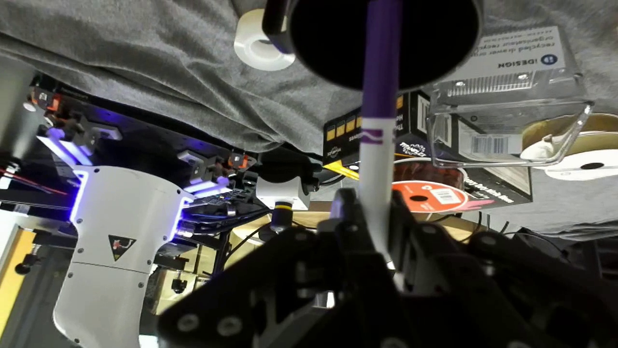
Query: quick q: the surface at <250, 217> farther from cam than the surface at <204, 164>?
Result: yes
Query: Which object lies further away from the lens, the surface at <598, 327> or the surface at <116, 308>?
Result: surface at <116, 308>
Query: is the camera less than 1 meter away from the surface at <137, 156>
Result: yes
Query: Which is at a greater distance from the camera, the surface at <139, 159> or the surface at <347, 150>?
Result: surface at <139, 159>
